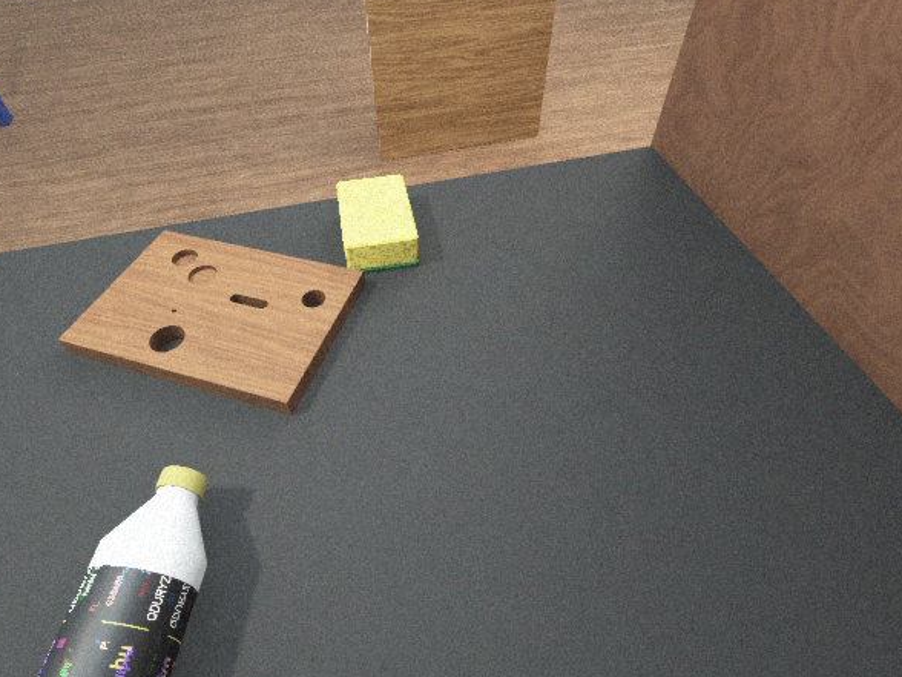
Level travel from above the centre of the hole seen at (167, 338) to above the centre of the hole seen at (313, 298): 0.13 metres
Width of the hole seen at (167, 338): 0.03 metres
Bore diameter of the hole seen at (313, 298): 0.02 metres
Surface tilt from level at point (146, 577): 30 deg
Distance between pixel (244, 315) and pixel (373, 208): 0.16 metres
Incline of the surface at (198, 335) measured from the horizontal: 0 deg
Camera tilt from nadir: 41 deg
